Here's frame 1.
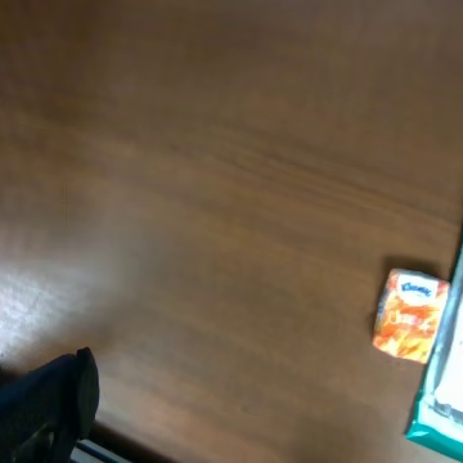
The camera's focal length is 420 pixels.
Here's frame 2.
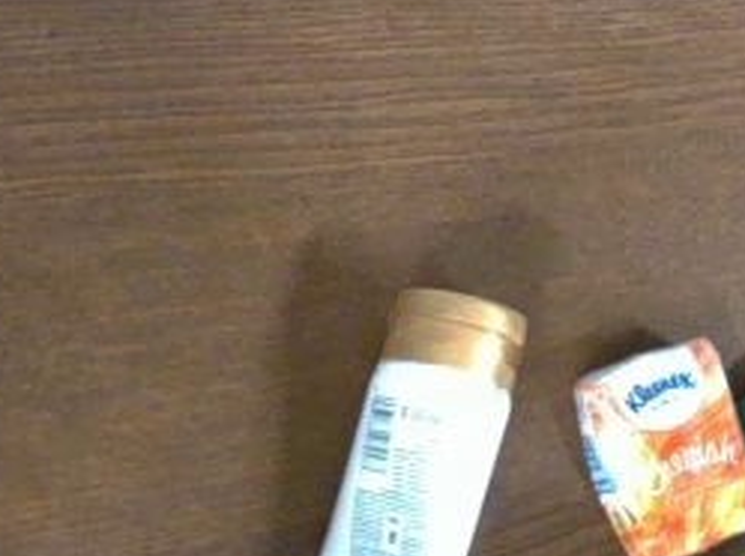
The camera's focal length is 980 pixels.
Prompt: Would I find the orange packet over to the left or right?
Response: right

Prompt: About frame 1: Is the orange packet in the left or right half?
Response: right

